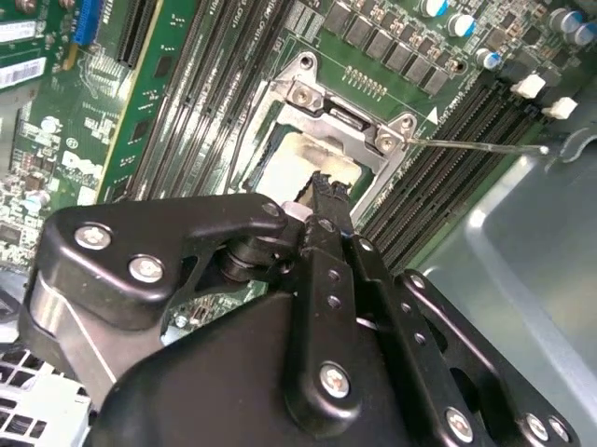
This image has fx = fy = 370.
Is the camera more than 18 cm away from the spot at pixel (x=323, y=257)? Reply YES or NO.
NO.

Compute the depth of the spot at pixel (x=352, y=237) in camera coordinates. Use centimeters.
13.2 cm.

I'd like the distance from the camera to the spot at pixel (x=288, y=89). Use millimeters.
166 mm.

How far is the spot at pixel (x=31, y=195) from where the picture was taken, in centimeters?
19.4 cm.

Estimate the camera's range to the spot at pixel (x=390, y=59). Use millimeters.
156 mm.

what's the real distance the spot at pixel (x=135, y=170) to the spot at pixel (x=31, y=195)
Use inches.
2.5 in.

